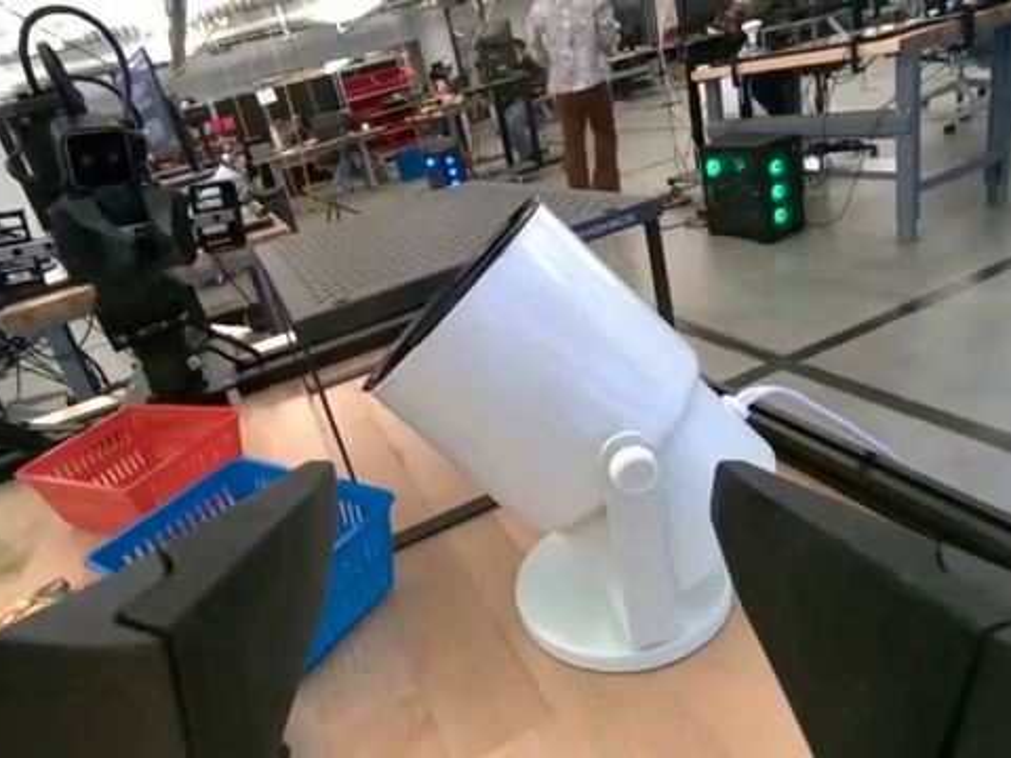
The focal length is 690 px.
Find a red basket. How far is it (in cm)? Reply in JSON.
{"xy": [142, 445], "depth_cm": 60.1}
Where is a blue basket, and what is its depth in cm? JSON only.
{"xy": [361, 556], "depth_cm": 34.8}
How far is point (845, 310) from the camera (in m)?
2.356
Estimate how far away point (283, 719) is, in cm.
8.6
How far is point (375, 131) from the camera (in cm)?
449.1
